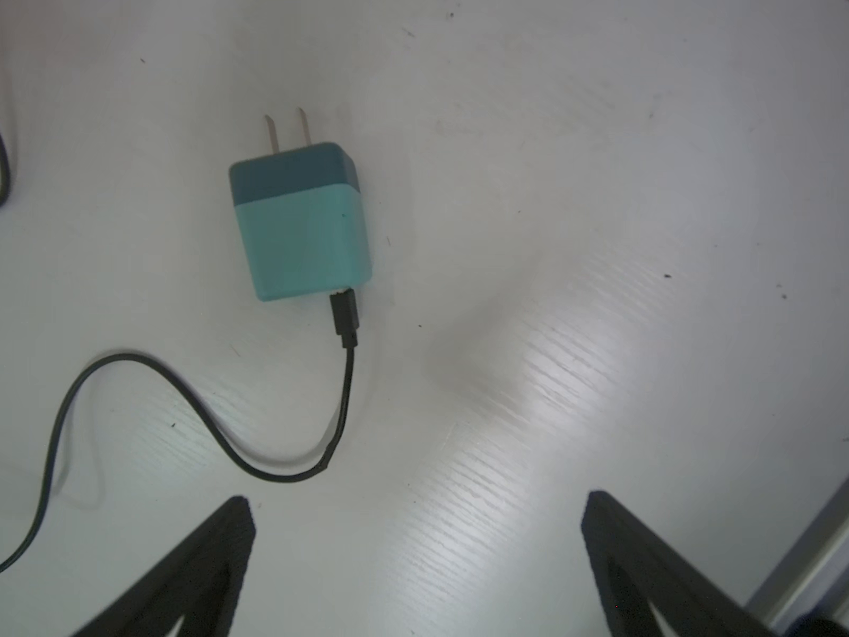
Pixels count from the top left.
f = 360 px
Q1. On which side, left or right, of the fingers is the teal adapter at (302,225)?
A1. Left.

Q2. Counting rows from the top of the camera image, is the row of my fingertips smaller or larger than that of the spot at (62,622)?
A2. Smaller.

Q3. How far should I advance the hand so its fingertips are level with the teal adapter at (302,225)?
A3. 0.063 m.

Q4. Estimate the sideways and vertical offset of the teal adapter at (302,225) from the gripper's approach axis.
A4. Left by 0.041 m / up by 0.057 m.

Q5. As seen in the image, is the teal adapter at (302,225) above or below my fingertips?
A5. Above.

